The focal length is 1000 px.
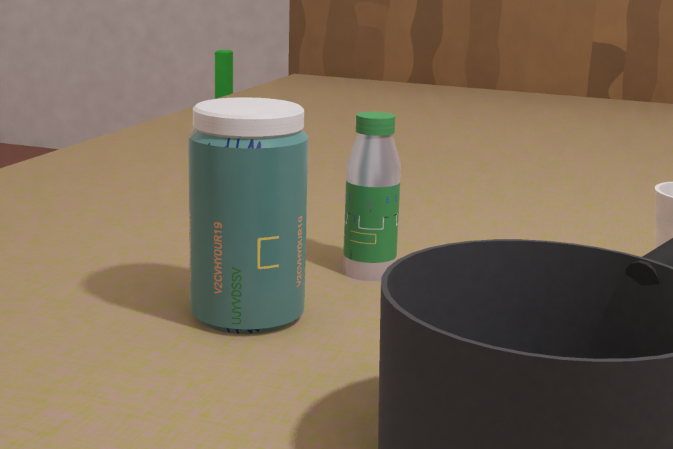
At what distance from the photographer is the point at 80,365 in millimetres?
615

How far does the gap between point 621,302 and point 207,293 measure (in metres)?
0.27

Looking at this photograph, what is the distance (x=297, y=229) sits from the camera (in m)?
0.67

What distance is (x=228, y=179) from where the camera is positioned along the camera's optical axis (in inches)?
25.00

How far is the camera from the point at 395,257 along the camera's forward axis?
2.585 feet

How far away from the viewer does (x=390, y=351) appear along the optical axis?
1.555ft

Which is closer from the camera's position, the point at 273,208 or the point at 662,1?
the point at 273,208

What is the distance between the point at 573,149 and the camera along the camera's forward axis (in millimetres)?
1289

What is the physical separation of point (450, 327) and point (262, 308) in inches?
5.70

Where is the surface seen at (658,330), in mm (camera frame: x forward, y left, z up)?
(542, -175, -57)

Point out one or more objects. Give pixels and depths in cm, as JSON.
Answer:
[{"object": "bottle", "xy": [371, 198], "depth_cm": 76.1}]

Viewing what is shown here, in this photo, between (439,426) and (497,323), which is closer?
(439,426)

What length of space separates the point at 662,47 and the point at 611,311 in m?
1.21

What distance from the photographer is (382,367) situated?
1.613ft

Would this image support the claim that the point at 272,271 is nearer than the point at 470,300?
No

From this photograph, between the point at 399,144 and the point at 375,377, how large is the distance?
0.70m

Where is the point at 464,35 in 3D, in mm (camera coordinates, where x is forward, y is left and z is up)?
(1764, -227, 335)

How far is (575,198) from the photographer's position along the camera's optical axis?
1046 millimetres
